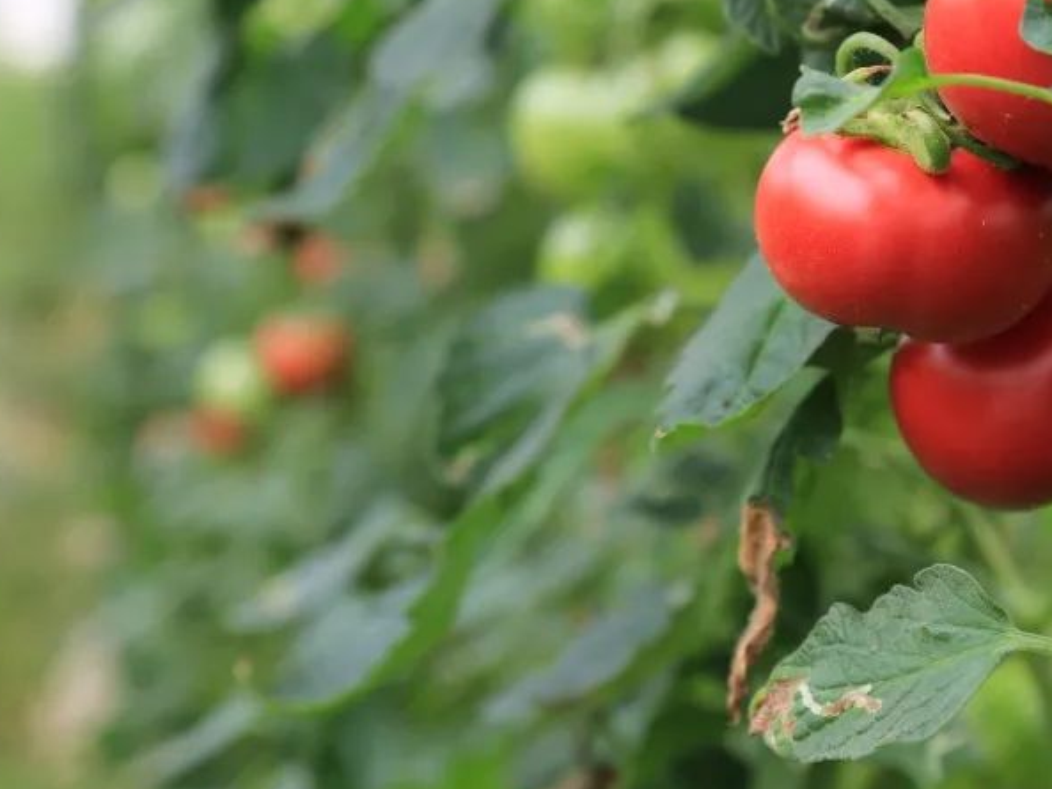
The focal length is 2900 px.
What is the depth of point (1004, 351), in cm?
71.6
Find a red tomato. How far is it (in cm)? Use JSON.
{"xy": [905, 236], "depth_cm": 65.4}
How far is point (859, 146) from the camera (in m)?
0.670
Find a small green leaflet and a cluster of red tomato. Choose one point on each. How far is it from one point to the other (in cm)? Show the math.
Small green leaflet: pixel (886, 669), depth ≈ 65.1 cm
Cluster of red tomato: pixel (1004, 231), depth ≈ 66.6 cm
Difference in the image plane ≈ 10.2 cm
Depth difference = 66.6 - 65.1 = 1.5 cm
Distance = sqrt(difference in the image plane^2 + depth difference^2) = sqrt(10.2^2 + 1.5^2) = 10.3 cm
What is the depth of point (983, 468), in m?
0.722
